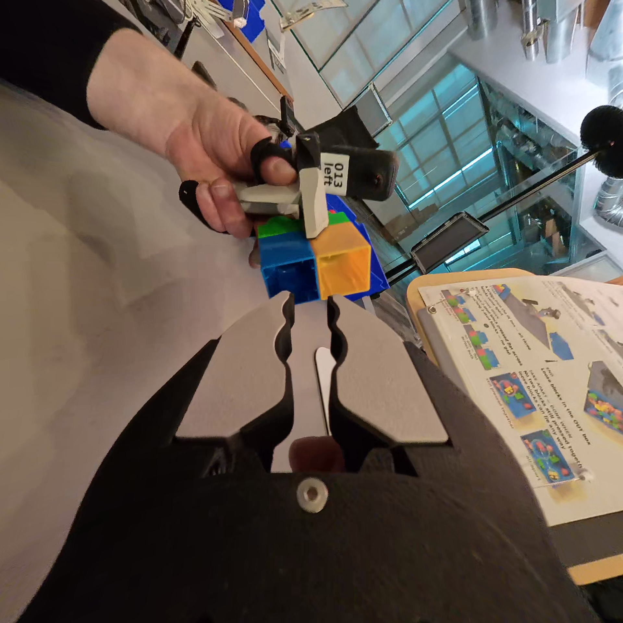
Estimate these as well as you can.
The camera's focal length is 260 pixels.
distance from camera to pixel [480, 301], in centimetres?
37.5 cm
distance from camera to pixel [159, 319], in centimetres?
24.1 cm
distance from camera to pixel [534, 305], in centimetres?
37.6 cm
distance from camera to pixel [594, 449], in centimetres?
27.3 cm
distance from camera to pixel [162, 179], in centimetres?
32.9 cm
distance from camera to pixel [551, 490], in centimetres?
25.1 cm
